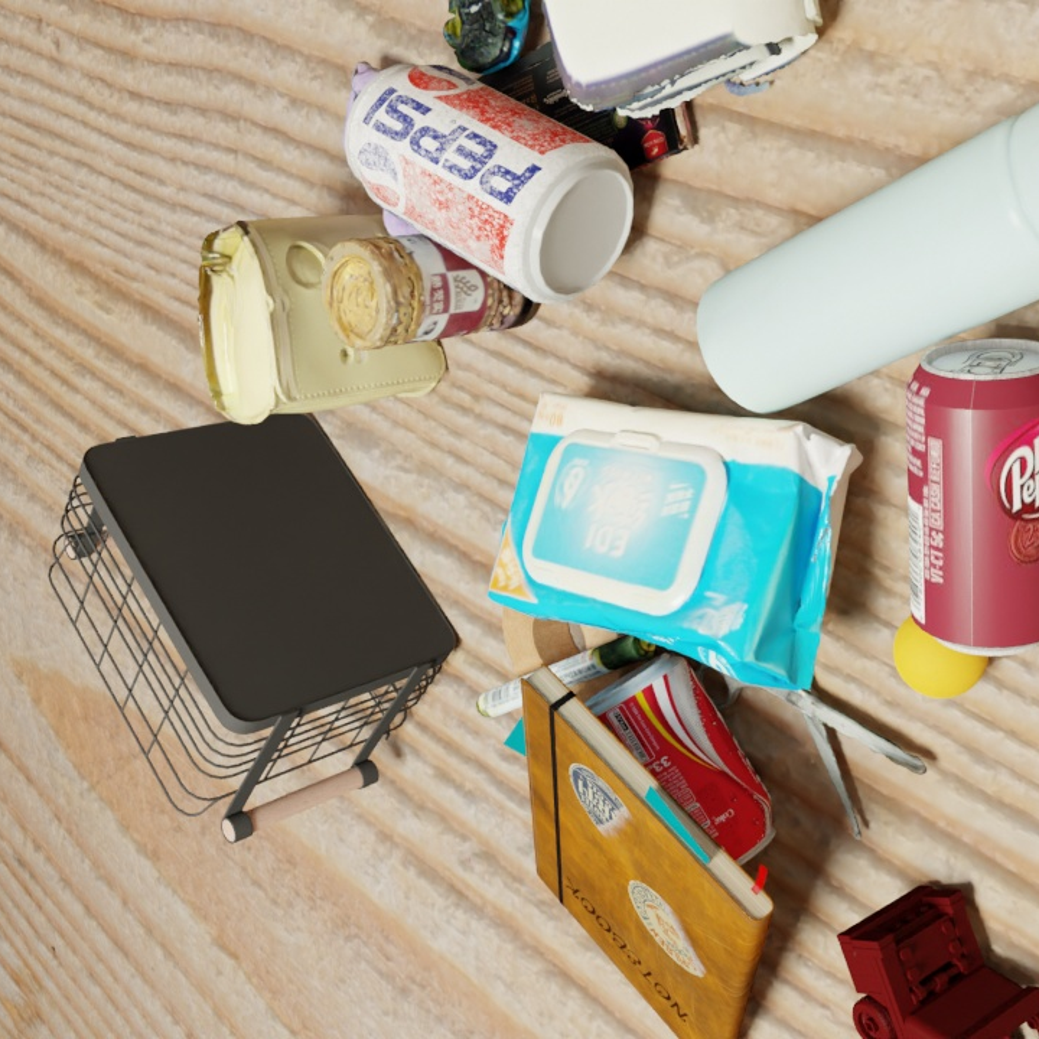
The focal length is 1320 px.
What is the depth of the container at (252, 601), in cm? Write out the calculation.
Endpoints: (133, 436), (333, 799)
Physical span: about 26.4 cm
Apparent span = sqrt((333 - 133)^2 + (799 - 436)^2) = 414 px
Distance from the camera = focal length * physical span / apparent span = 1320 * 26.4 / 414 = 84.2 cm
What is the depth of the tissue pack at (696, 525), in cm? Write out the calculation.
Endpoints: (509, 504), (834, 573)
Physical span: about 15.8 cm
Apparent span = sqrt((834 - 509)^2 + (573 - 504)^2) = 332 px
Distance from the camera = focal length * physical span / apparent span = 1320 * 15.8 / 332 = 62.8 cm
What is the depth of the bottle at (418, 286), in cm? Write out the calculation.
Endpoints: (335, 331), (536, 303)
Physical span: about 10.6 cm
Apparent span = sqrt((536 - 335)^2 + (331 - 303)^2) = 203 px
Distance from the camera = focal length * physical span / apparent span = 1320 * 10.6 / 203 = 68.9 cm
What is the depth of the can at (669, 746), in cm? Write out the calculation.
Endpoints: (623, 676), (773, 837)
Physical span: about 11.1 cm
Apparent span = sqrt((773 - 623)^2 + (837 - 676)^2) = 220 px
Distance from the camera = focal length * physical span / apparent span = 1320 * 11.1 / 220 = 66.6 cm
